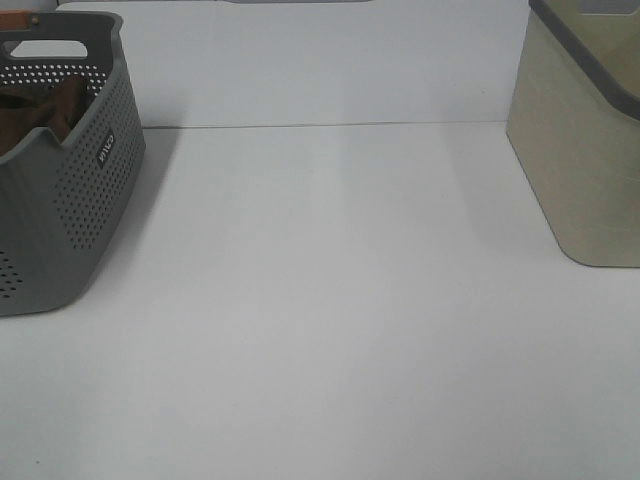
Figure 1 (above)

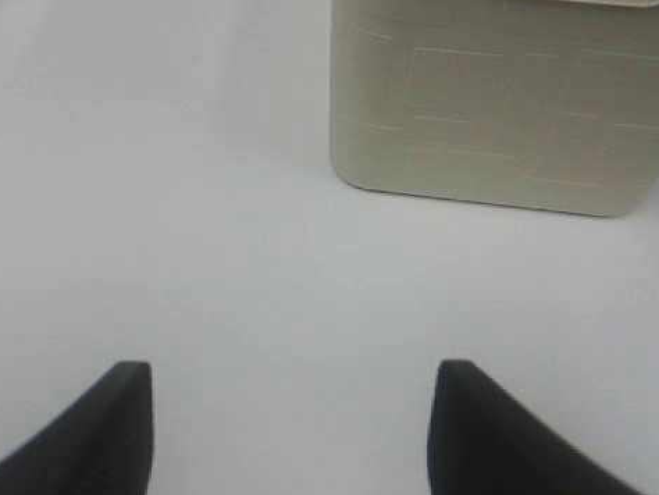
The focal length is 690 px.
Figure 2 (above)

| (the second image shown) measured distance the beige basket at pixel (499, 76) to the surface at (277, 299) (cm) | 18 |
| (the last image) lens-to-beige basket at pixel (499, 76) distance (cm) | 38 |
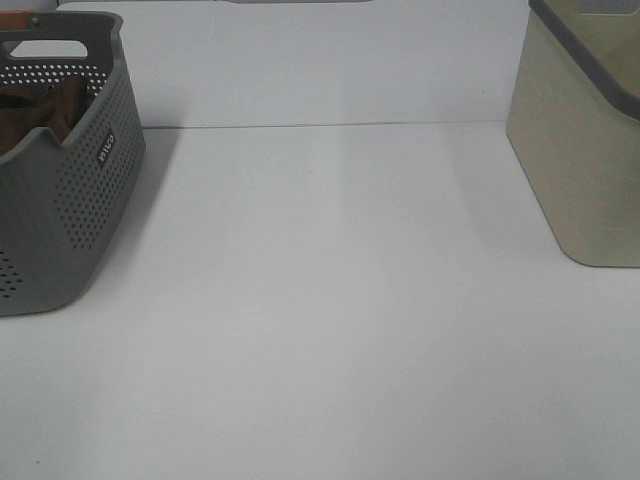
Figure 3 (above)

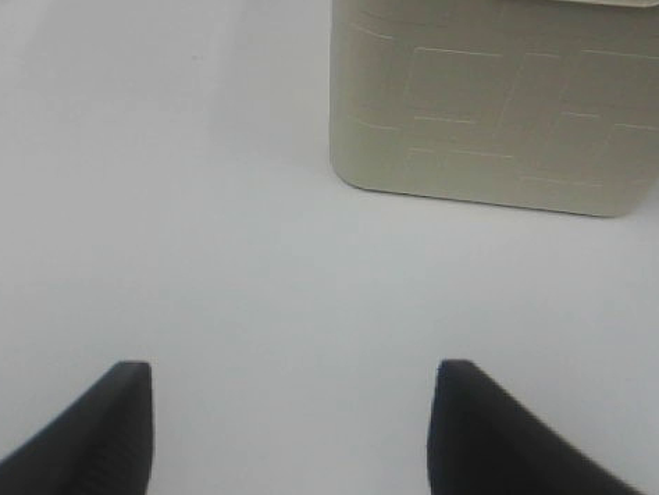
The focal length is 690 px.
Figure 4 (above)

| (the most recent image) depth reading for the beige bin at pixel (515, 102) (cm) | 40 |
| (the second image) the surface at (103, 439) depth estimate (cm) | 9 |
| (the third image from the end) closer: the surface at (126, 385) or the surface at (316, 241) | surface at (126, 385) |
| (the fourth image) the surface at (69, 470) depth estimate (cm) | 8 |
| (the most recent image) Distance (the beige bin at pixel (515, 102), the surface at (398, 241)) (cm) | 11 |
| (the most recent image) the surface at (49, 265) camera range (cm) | 42 |
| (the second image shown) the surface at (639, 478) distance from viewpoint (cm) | 37 |
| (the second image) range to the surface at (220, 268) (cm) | 43 |
